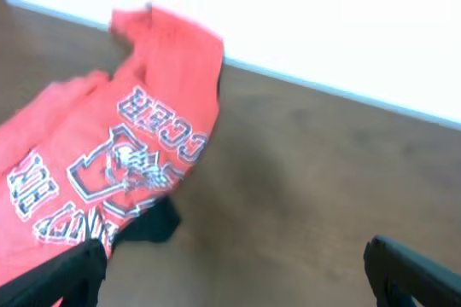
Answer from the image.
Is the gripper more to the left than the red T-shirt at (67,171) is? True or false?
false

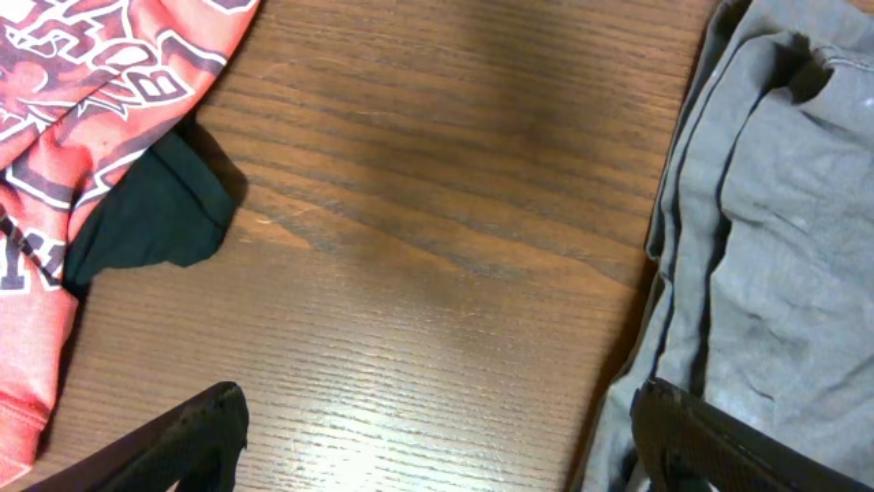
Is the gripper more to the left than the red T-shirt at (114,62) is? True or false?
false

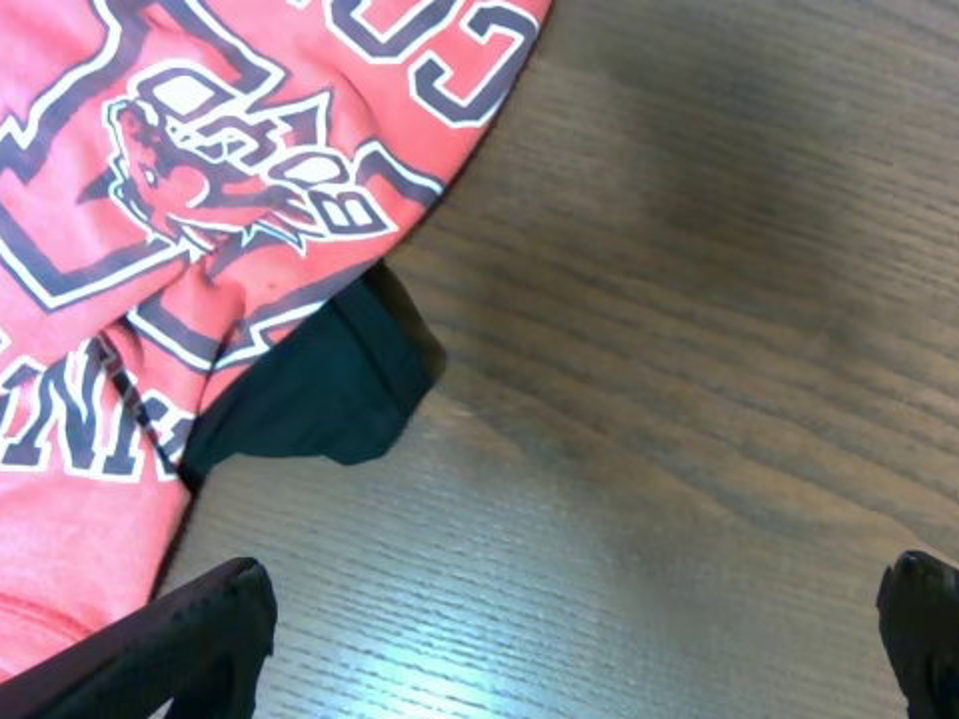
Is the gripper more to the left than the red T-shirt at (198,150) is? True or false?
false

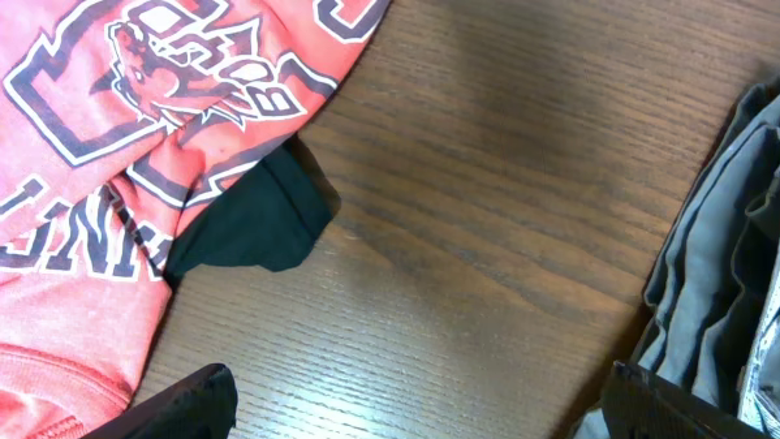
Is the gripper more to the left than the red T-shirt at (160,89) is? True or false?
false

